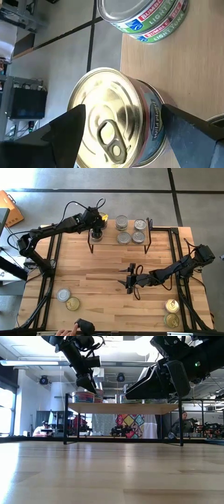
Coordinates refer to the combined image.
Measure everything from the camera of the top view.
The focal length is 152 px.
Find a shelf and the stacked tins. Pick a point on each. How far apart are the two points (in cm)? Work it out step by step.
Shelf: pixel (204, 60), depth: about 15.1 cm
Stacked tins: pixel (148, 16), depth: about 14.4 cm
Gap across the image: about 7.1 cm
Depth gap = 15.1 - 14.4 = 0.7 cm
Total distance = sqrt(gap across the image^2 + depth gap^2) = sqrt(7.1^2 + 0.7^2) = 7.1 cm
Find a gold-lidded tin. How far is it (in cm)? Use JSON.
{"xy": [115, 126], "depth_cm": 10.5}
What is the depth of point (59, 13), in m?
2.681
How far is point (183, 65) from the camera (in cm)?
16.4
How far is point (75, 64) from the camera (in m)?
2.084
